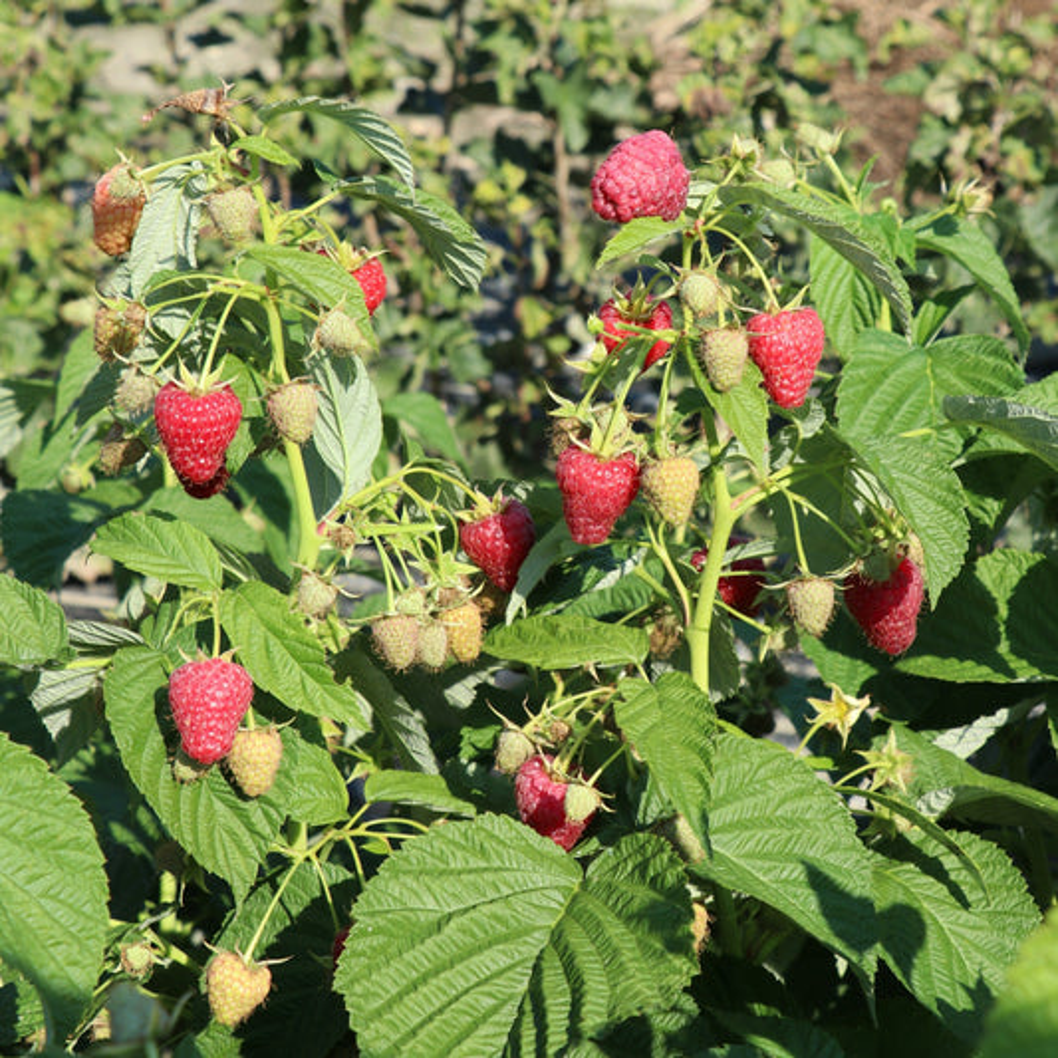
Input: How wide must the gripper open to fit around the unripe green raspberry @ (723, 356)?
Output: 1.2 centimeters
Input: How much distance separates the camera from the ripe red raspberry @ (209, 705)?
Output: 50.4 centimeters
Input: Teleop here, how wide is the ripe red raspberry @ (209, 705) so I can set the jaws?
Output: 1.9 centimeters
